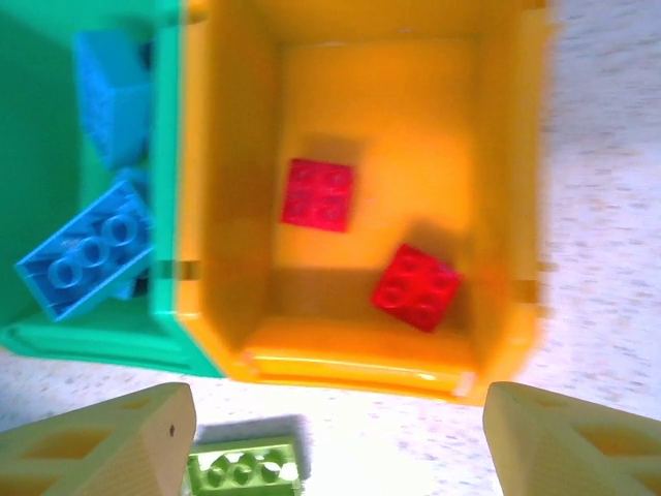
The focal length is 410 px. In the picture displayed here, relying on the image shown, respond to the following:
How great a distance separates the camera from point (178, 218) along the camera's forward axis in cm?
14.1

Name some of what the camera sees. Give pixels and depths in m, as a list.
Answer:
- lime lego (243, 471): 0.219 m
- green container (40, 125): 0.208 m
- orange container (351, 362): 0.167 m

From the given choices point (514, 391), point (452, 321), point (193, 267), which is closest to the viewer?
point (514, 391)

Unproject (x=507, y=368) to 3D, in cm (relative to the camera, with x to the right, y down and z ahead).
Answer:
(6.0, 4.0, 13.8)

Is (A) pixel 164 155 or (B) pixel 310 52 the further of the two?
(B) pixel 310 52

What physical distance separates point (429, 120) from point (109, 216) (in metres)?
0.156

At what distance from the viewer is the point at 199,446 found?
22.7cm

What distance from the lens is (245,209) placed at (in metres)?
0.171

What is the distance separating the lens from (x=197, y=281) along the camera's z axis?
14.0 cm

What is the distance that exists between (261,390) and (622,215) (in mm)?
201

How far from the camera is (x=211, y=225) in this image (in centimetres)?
14.3

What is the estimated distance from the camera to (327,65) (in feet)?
0.675

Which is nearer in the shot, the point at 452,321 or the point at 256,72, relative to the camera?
the point at 256,72

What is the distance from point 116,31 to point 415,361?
0.626ft

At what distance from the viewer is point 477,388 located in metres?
0.159

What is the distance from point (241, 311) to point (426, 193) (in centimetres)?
10.5

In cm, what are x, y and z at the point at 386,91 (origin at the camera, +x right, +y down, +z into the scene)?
(2.7, -8.0, 20.2)

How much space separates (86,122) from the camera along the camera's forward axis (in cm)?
20.9
